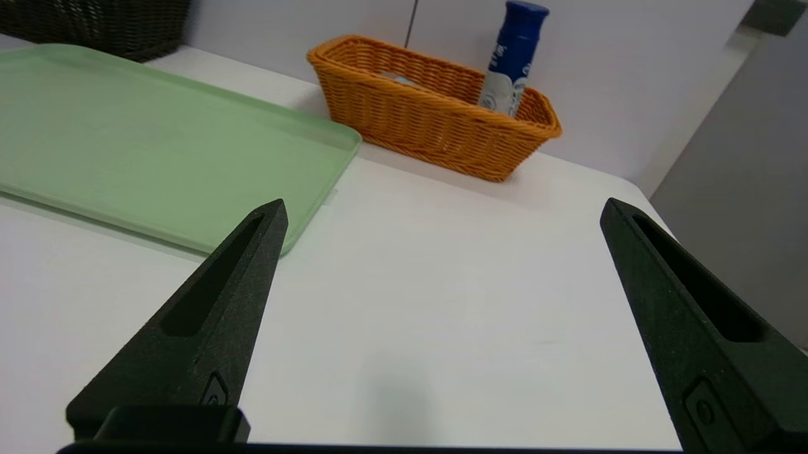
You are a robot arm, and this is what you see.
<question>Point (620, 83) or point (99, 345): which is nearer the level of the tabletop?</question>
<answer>point (99, 345)</answer>
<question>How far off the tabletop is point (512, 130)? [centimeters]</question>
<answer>7.6</answer>
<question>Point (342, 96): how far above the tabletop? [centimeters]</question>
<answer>5.3</answer>
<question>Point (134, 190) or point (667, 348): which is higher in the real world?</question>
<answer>point (667, 348)</answer>
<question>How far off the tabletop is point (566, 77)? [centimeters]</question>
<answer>11.4</answer>
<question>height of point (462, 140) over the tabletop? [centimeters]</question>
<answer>4.4</answer>
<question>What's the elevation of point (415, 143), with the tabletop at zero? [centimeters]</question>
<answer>2.0</answer>
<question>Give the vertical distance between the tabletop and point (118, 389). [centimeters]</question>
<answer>13.6</answer>
